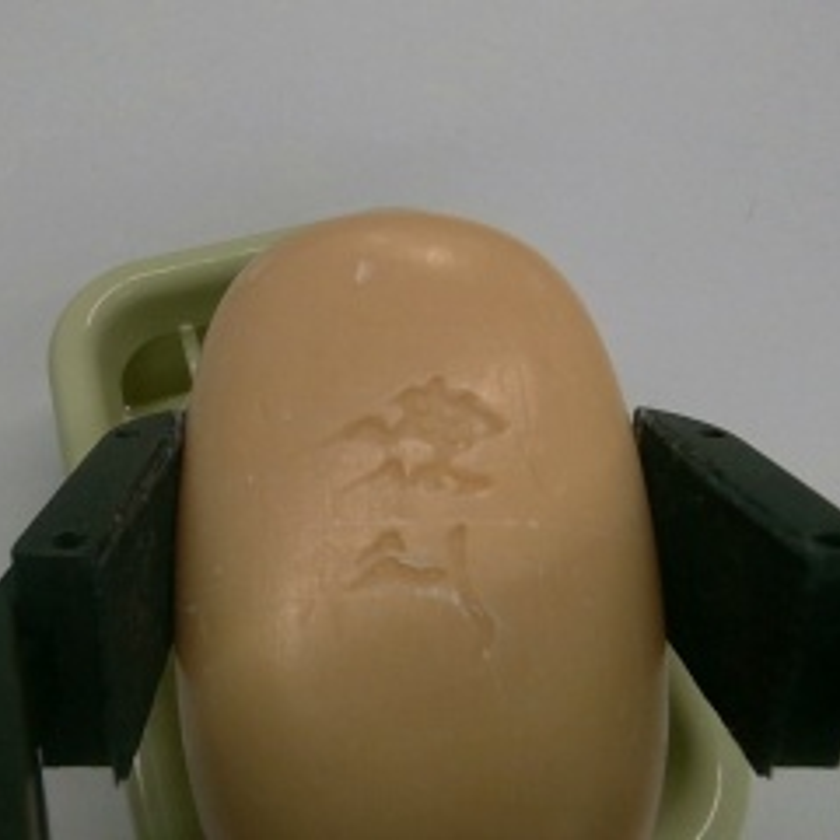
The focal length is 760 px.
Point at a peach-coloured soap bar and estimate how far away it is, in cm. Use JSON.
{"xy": [418, 635], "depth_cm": 7.2}
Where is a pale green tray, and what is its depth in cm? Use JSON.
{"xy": [131, 330], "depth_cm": 14.0}
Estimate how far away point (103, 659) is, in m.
0.07
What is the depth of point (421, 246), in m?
0.09
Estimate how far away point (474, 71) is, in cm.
21.6
